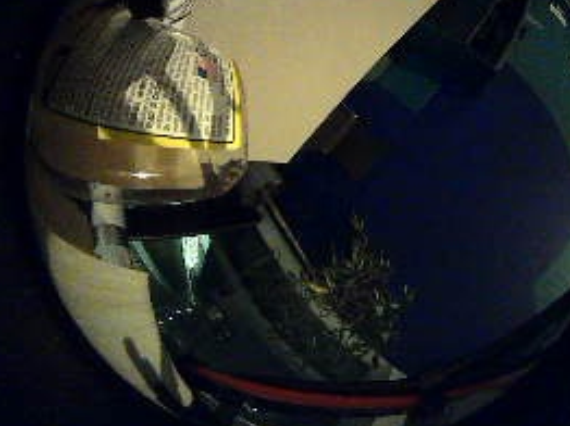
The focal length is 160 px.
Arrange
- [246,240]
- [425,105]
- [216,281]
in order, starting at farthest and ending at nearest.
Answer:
[246,240] → [216,281] → [425,105]

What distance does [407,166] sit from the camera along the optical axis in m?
0.946

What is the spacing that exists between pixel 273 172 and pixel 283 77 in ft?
4.314

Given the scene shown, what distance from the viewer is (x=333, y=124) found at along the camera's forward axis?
0.928 meters

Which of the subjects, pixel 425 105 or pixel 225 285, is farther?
pixel 225 285

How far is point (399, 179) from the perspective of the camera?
3.310 ft

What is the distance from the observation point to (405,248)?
102.4cm

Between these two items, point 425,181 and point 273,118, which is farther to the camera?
point 425,181

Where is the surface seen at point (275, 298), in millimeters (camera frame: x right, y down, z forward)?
(-177, 1225, 2326)

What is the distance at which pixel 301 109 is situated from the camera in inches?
13.08

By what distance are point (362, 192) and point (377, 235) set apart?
37.5cm

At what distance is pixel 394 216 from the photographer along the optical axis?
1.064 metres

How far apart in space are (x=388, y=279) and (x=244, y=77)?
1.285 metres

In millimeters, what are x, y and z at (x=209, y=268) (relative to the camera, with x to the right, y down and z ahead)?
(-1048, 816, 2287)

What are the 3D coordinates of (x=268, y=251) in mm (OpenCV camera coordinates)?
(-276, 633, 2821)

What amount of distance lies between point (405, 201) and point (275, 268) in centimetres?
214.3

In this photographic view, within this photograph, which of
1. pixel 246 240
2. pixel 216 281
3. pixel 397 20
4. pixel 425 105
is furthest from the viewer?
pixel 246 240

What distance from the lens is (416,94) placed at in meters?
0.771

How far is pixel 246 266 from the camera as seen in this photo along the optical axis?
8.260 feet

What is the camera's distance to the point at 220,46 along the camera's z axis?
149mm

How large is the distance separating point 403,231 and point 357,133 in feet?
2.947

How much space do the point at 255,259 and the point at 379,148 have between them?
2.316 metres

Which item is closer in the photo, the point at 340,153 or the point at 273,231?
the point at 340,153
